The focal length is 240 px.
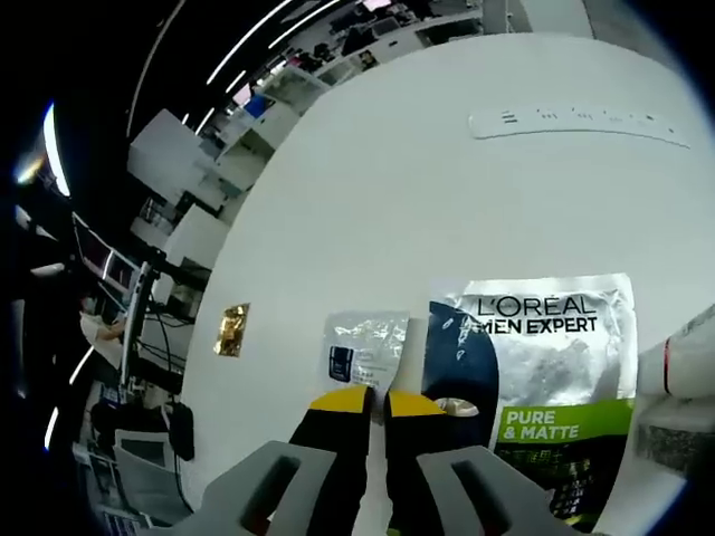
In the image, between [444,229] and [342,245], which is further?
[342,245]

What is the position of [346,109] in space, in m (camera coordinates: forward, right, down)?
(0.377, -0.052, -0.336)

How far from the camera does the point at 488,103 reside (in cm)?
18.5

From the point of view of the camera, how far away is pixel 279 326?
0.647 ft

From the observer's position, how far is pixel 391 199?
0.625 ft

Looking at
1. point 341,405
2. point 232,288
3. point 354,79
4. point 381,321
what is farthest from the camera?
point 354,79

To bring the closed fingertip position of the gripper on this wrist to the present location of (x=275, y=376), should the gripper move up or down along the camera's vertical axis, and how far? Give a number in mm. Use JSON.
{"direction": "down", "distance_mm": 26}

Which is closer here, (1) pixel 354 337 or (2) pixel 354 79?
(1) pixel 354 337

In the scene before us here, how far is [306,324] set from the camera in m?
0.18

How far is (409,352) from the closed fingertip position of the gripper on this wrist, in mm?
17

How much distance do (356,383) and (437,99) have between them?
33.0cm

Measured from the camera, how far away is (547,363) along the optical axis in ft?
0.27

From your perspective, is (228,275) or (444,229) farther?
(228,275)

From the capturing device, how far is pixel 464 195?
0.15 meters

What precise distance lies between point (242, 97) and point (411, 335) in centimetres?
536.7

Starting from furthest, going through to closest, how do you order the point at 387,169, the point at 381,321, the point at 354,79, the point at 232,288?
the point at 354,79 > the point at 232,288 > the point at 387,169 > the point at 381,321

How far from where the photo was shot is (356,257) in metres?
0.18

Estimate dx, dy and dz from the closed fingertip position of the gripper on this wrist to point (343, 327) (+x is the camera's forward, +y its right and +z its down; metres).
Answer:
(0.033, -0.032, -0.022)

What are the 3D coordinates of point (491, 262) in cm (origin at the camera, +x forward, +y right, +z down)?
(12.5, 6.8, -1.0)

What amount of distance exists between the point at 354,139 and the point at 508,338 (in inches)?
12.06

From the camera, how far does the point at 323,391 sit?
0.15 meters

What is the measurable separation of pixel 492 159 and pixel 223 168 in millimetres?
3361

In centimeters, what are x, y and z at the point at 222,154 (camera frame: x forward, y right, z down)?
(230.3, -196.7, -164.3)

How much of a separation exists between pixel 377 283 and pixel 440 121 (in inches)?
7.71

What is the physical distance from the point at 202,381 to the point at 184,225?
5.311 ft

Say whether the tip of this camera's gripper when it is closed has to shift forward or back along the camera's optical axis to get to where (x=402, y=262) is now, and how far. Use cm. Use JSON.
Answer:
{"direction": "forward", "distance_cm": 3.0}

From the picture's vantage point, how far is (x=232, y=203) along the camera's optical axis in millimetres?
3126
